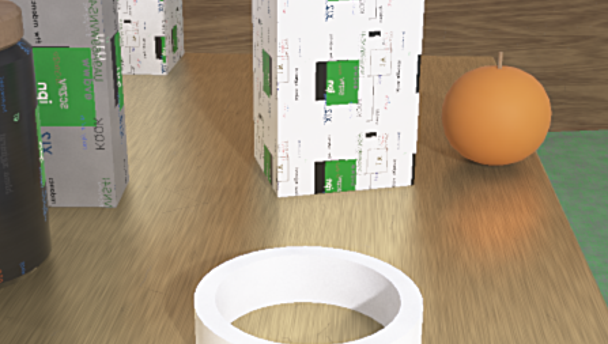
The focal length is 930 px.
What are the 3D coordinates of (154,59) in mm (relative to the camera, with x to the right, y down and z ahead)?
(-126, -95, 781)

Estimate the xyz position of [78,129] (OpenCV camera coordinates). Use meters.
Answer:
(-0.125, -0.023, 0.509)

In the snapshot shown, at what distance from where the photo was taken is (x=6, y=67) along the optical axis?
40.3 cm

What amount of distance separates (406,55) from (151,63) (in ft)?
1.03

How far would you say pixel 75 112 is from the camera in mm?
505

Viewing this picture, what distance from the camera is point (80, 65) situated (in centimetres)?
49.5

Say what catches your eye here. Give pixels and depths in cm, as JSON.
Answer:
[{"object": "box", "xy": [338, 34], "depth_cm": 51.5}]

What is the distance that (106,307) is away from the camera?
0.42 metres

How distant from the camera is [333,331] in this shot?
40.7 cm

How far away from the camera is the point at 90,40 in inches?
19.29

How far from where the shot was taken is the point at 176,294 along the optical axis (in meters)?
0.43

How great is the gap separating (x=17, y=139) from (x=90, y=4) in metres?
0.10

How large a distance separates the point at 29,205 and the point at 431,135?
1.004 ft

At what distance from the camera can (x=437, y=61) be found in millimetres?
824
